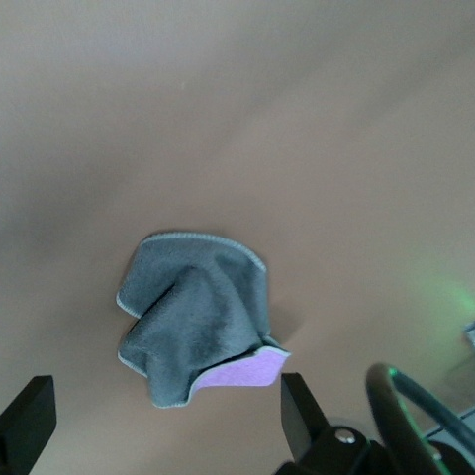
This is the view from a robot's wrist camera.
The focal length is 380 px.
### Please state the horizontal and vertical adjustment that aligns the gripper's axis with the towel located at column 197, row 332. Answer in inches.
0.6 to the right, 2.2 down

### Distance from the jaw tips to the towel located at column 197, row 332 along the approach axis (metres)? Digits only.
0.207

